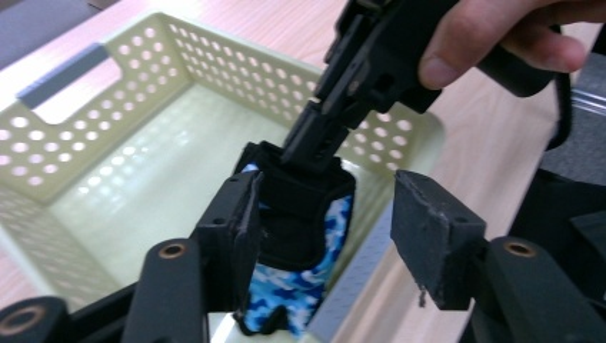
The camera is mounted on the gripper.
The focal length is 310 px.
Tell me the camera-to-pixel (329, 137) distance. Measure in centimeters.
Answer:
17.3
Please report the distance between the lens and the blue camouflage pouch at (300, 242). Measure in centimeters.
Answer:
18.1
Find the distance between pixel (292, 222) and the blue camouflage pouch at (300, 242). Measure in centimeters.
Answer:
1.3
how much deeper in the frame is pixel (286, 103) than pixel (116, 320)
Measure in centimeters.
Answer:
21.5
